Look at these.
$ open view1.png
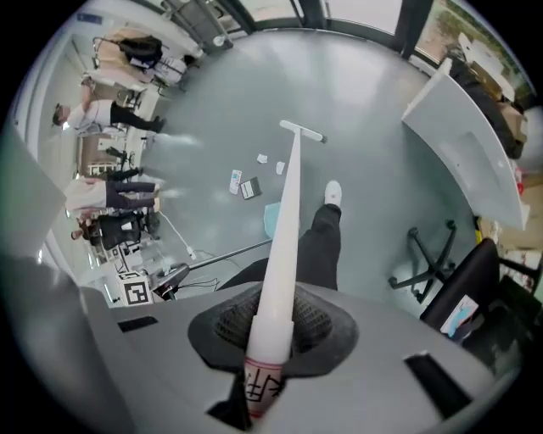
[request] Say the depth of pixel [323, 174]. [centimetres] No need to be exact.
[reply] about 80 cm
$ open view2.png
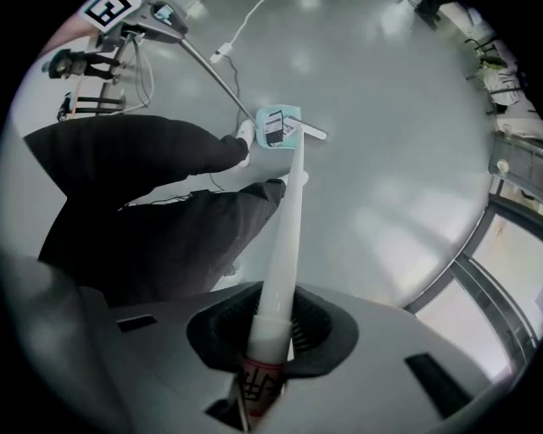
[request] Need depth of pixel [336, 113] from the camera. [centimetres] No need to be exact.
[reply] about 55 cm
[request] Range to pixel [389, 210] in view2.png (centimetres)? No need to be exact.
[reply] about 66 cm
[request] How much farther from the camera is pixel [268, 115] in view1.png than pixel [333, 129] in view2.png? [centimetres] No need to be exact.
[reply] 24 cm
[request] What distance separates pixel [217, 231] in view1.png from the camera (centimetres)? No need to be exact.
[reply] about 125 cm
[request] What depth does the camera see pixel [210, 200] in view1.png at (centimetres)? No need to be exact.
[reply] about 121 cm
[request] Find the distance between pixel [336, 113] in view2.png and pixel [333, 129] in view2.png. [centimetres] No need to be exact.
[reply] about 10 cm
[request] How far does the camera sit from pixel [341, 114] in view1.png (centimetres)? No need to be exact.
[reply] about 66 cm
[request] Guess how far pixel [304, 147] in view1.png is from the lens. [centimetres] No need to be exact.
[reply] about 80 cm
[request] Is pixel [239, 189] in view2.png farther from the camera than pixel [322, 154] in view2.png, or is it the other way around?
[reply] pixel [239, 189] in view2.png
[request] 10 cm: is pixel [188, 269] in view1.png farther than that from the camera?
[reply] yep
